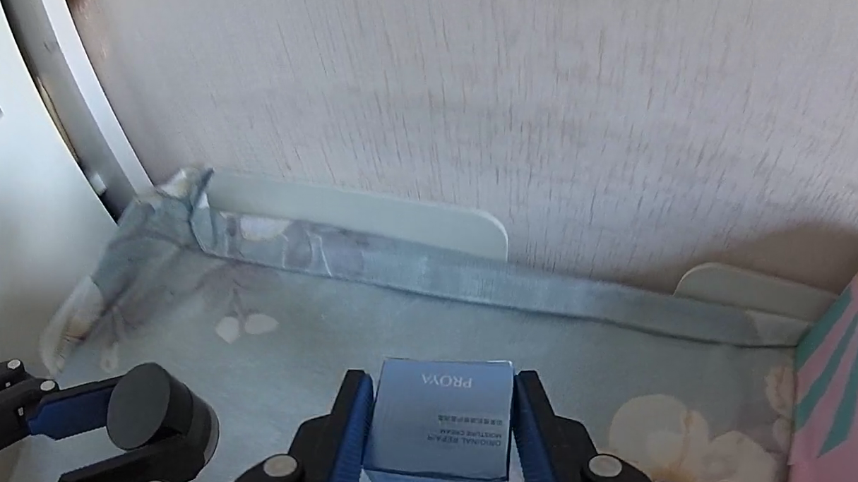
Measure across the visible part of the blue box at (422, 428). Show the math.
Physical size ~ 3.6 cm
Edge pixels: (370, 423), (511, 437)
Apparent size = sqrt((511 - 370)**2 + (437 - 423)**2) = 142 px
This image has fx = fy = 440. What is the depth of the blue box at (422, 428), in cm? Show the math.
Depth = focal length * physical size / apparent size = 440 * 3.6 / 142 = 11.2 cm
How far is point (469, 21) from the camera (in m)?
0.160
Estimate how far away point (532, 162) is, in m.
0.204
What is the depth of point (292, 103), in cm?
22.7
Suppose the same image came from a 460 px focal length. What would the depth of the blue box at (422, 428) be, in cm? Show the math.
Depth = focal length * physical size / apparent size = 460 * 3.6 / 142 = 11.7 cm
